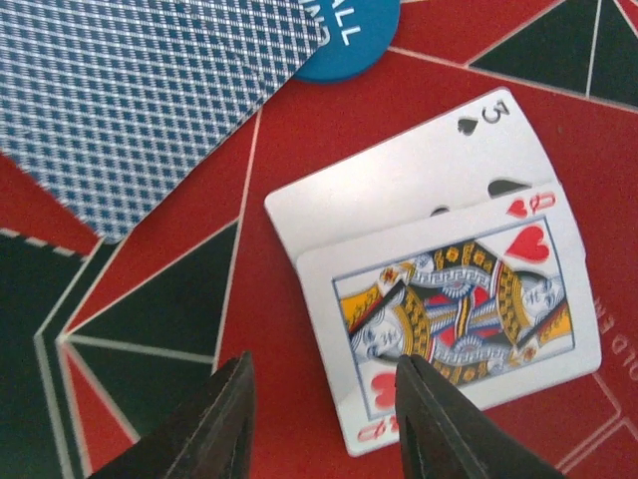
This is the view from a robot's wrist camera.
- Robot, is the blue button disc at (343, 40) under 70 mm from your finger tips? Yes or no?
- no
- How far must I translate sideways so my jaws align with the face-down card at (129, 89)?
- It's 55 mm left.
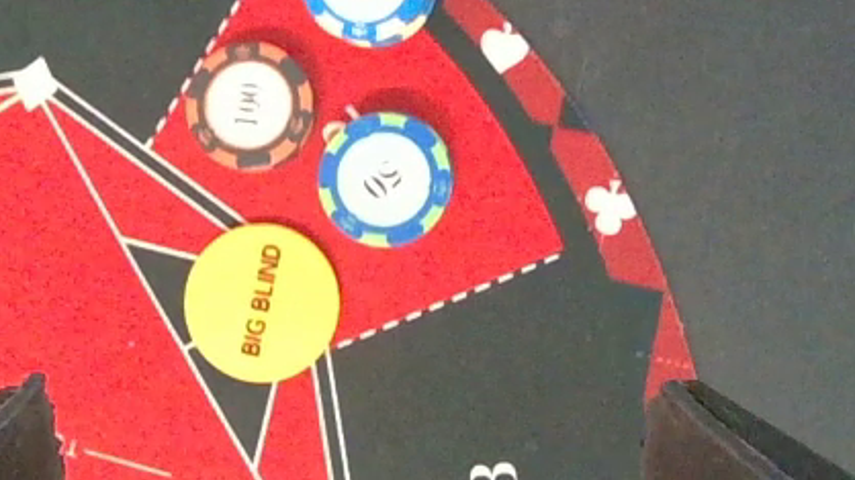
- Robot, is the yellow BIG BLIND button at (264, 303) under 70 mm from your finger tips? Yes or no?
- no
